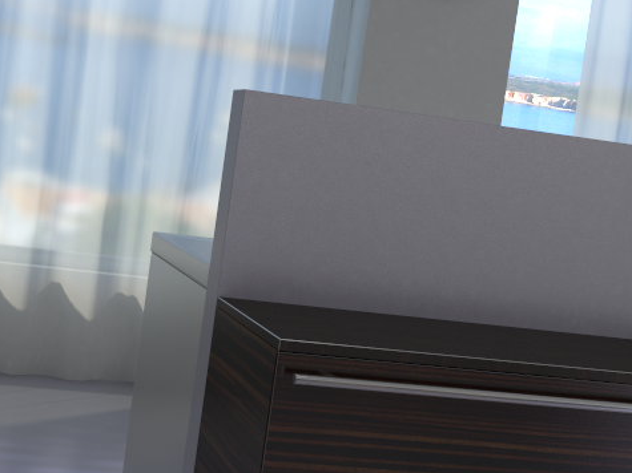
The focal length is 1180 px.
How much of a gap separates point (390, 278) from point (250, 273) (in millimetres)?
320

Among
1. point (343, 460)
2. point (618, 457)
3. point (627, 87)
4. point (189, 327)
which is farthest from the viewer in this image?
point (627, 87)

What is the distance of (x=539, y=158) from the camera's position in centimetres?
272

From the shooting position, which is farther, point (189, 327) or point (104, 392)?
point (104, 392)

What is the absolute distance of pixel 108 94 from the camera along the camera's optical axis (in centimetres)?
528

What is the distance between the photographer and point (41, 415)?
468cm

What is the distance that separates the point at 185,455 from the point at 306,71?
10.6 ft

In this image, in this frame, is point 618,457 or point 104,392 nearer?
point 618,457

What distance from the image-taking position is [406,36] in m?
5.65

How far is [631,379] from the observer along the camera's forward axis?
230 cm

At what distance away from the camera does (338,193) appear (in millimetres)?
2582

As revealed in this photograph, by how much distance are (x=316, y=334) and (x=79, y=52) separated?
3.41 metres

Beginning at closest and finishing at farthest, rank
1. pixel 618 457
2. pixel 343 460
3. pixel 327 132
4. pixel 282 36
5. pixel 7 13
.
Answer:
1. pixel 343 460
2. pixel 618 457
3. pixel 327 132
4. pixel 7 13
5. pixel 282 36

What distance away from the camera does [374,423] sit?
215 cm

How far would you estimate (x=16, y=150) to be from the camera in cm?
522

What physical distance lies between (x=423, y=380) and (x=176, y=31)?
3541mm

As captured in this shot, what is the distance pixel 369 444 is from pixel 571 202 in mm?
896

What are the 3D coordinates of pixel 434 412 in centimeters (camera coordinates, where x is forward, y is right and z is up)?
(218, 21, -32)

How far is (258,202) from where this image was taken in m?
2.53

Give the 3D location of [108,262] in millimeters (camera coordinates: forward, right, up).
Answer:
(5376, -955, -120)

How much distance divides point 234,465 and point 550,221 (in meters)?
0.96

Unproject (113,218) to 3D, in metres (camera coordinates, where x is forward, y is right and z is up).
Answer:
(5.36, -0.93, 0.08)

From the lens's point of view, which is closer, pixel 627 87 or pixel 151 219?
pixel 151 219
